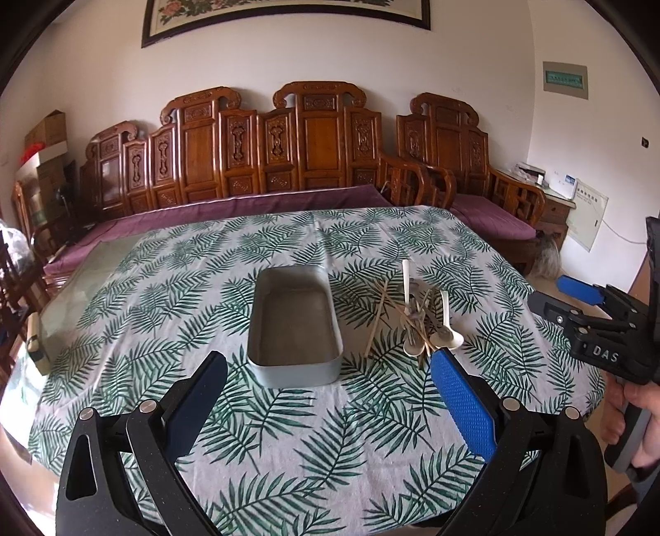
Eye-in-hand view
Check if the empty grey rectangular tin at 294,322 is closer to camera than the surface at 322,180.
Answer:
yep
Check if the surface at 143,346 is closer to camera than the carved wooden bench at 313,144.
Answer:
yep
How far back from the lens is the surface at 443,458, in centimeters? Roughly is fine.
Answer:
Around 23 cm.
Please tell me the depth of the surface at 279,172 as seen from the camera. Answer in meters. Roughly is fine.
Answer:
Its depth is about 1.30 m.
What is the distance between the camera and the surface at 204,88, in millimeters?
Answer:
Around 1024 mm.
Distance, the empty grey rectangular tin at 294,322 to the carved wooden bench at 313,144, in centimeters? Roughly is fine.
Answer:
Best guess: 118 cm.
